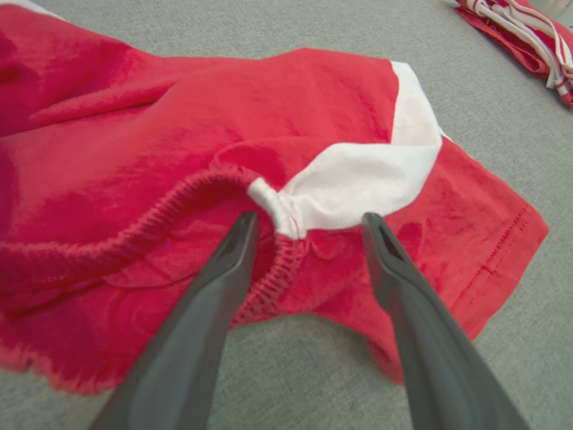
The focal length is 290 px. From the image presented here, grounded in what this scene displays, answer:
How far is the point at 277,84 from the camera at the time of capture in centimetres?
12.8

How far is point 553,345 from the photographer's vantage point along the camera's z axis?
151 millimetres

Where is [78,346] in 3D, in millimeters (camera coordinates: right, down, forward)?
(-70, 44, 100)

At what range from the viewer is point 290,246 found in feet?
0.344

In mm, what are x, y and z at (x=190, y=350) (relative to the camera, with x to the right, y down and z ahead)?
(-21, 30, 65)

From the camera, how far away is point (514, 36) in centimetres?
27.9

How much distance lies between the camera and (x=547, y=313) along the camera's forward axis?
0.158 m

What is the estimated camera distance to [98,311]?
0.106 m

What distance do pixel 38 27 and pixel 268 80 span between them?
101mm

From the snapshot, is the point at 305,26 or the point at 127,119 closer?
the point at 127,119

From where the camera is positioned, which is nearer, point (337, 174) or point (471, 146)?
point (337, 174)

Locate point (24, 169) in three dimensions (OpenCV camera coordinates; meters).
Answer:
(-0.101, -0.017, 0.113)

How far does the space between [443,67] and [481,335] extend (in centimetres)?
22.0

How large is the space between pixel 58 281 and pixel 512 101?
34.1cm

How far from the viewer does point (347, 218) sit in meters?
0.113

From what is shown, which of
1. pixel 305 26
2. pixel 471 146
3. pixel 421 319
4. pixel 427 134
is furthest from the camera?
pixel 305 26

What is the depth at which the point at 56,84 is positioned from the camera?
0.126 meters

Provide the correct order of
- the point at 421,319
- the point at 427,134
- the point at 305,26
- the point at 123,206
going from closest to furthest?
the point at 421,319 → the point at 123,206 → the point at 427,134 → the point at 305,26

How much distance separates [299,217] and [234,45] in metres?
0.149

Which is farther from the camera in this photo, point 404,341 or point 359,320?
point 359,320

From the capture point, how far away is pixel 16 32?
11.5 centimetres

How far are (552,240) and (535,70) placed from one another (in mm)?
198

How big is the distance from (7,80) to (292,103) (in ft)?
0.388
